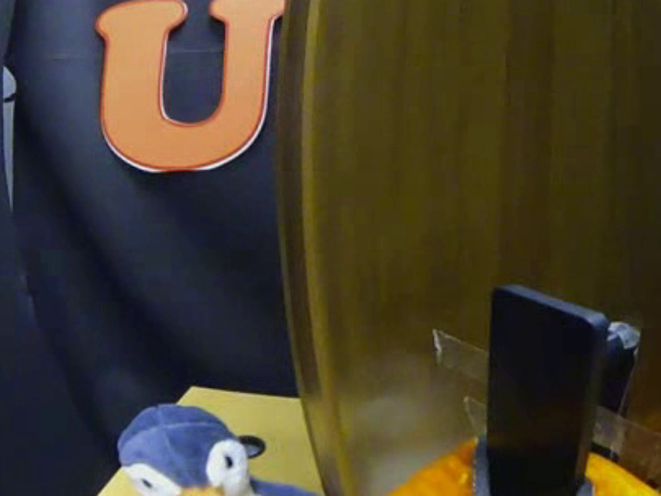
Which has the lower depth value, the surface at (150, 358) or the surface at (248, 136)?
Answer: the surface at (248, 136)
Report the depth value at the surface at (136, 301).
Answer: 0.780m
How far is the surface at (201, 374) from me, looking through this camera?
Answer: 0.802m
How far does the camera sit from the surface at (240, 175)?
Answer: 0.704m
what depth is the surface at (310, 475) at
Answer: 0.557m
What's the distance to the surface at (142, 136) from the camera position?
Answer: 0.709m
